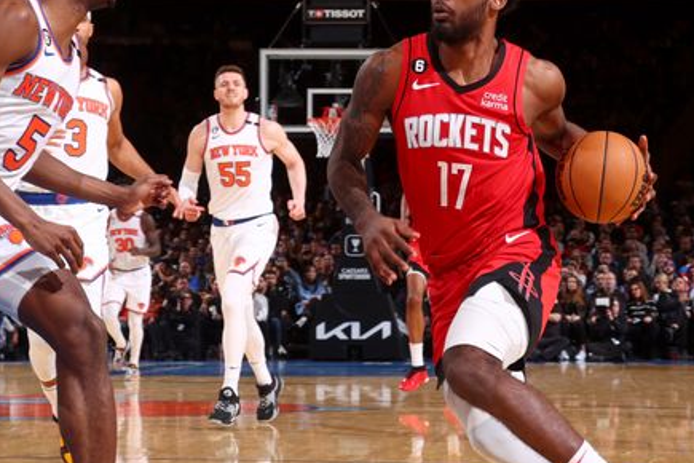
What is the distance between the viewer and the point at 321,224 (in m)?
24.8

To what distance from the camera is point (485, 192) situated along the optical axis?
15.2 ft

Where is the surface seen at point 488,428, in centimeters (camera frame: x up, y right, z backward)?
(-63, 45, -430)

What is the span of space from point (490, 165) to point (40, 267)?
59.9 inches

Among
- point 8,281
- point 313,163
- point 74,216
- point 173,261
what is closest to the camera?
point 8,281

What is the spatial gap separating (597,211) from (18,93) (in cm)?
200

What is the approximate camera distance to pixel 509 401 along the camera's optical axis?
13.8ft

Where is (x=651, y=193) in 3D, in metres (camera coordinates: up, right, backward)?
(0.13, 1.09, -4.77)

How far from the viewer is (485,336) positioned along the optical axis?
4.34 metres

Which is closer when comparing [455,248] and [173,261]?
[455,248]

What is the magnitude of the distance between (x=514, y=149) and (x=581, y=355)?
14.0 meters

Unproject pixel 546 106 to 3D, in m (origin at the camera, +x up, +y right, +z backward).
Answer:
(0.44, 0.70, -4.75)

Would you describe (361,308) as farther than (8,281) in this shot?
Yes

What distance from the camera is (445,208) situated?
183 inches

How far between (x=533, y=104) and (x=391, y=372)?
10622mm

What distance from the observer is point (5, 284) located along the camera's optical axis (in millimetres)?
4399

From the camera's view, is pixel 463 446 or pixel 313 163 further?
pixel 313 163

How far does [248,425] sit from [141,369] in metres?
7.18

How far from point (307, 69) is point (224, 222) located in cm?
841

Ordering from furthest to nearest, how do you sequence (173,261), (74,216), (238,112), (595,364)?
1. (173,261)
2. (595,364)
3. (238,112)
4. (74,216)

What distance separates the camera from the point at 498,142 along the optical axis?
462 centimetres

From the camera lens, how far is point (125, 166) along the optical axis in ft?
23.7

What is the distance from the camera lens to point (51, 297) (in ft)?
14.3
